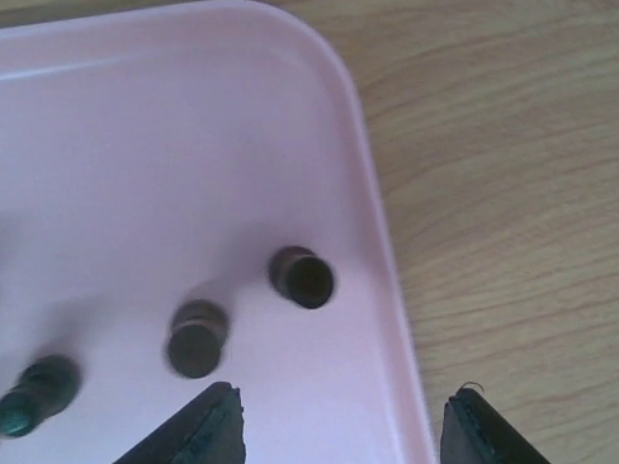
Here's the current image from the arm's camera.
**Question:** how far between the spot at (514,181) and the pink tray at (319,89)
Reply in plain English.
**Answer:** Going straight from the spot at (514,181) to the pink tray at (319,89) covers 0.074 m.

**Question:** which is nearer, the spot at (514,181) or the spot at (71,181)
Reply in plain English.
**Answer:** From the camera's viewpoint, the closer of the spot at (514,181) and the spot at (71,181) is the spot at (71,181).

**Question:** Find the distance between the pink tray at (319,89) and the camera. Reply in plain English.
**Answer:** The pink tray at (319,89) appears at a camera distance of 0.152 m.

